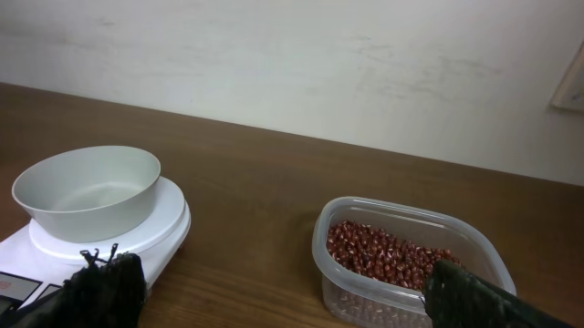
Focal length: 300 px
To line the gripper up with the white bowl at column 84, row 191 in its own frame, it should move 8.9 inches left and 3.6 inches down.
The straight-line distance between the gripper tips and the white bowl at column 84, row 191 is 12.6 inches.
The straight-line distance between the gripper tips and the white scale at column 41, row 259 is 11.3 inches.
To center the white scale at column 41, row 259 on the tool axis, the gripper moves 8.9 inches left and 4.7 inches down.
